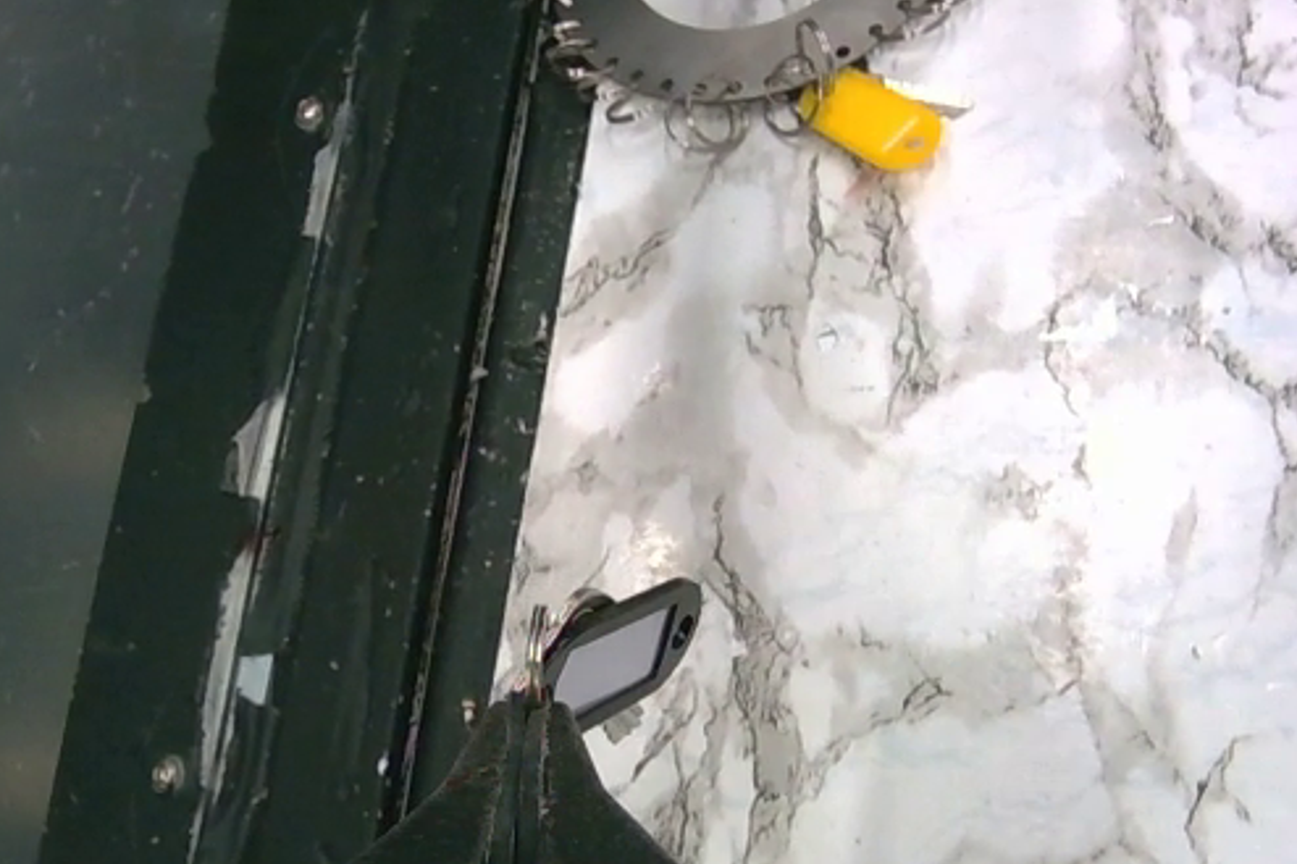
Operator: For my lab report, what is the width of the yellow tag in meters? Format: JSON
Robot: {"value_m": 0.022}
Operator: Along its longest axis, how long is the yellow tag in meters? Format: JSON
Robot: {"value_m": 0.043}
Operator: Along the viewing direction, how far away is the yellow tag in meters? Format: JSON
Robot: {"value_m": 0.300}
